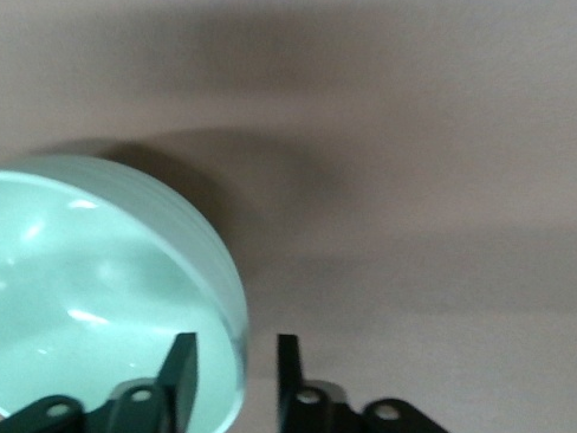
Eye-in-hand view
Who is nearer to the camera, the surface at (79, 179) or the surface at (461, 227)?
For the surface at (79, 179) versus the surface at (461, 227), closer to the camera is the surface at (79, 179).
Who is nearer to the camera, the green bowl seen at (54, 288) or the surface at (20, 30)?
For the green bowl seen at (54, 288) versus the surface at (20, 30), closer to the camera is the surface at (20, 30).
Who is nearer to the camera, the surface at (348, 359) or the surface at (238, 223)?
For the surface at (348, 359) versus the surface at (238, 223), closer to the camera is the surface at (238, 223).
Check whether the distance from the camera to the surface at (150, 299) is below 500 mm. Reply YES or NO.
YES
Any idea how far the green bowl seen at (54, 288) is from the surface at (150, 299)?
The surface at (150, 299) lies at a distance from the green bowl seen at (54, 288) of about 43 mm.
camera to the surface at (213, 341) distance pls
Looking through the camera, the surface at (213, 341) is about 198 mm away.
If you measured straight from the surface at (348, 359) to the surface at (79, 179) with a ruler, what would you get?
A straight line from the surface at (348, 359) to the surface at (79, 179) would be 148 mm long.
